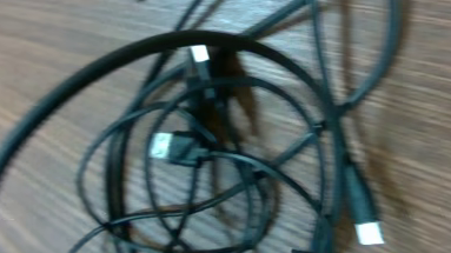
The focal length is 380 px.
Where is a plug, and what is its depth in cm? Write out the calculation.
Position in the image: (177, 147)
Edges: (178, 132), (178, 165)
Apparent size = 165 - 132 = 33 px
Actual size ~ 1.5 cm
Depth = focal length * actual size / apparent size = 380 * 1.5 / 33 = 17.3 cm
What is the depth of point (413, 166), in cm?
13.5
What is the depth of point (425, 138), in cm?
13.2
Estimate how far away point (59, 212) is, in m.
0.25
